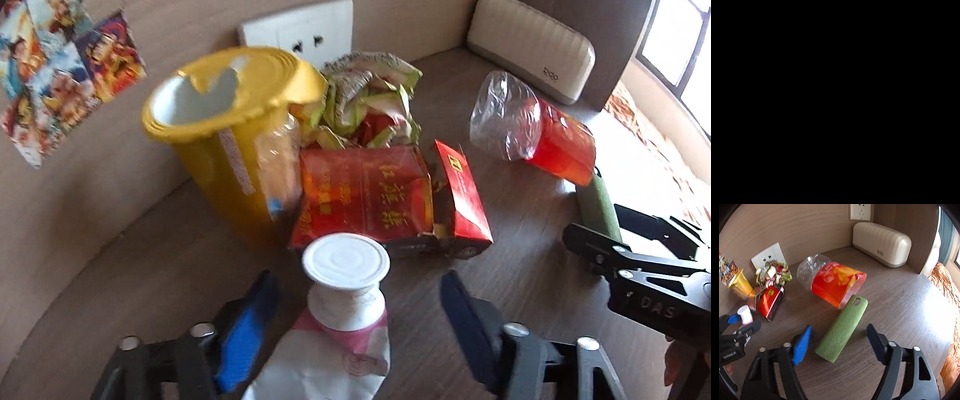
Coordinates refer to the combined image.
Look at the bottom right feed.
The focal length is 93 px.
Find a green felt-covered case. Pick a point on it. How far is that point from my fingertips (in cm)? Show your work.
Where the fingertips would meet: at (839, 328), depth ≈ 12.9 cm
Green felt-covered case: at (842, 329), depth ≈ 10.1 cm
Forward = object depth − fingertip depth = 10.1 − 12.9 = -2.8 cm
Right of the fingertips ≈ 0.3 cm
Down from the fingertips ≈ -0.8 cm
Total distance = √(forward² + right² + down²) = √((-2.8)² + 0.3² + (-0.8)²) = 2.9 cm
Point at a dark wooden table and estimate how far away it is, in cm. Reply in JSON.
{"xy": [899, 312], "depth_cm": 13.4}
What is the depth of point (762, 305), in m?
0.112
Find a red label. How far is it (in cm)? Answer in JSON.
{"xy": [833, 280], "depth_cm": 11.8}
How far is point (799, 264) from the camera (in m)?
0.224
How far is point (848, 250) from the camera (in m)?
0.257
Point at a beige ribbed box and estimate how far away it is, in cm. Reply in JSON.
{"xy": [881, 244], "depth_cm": 17.4}
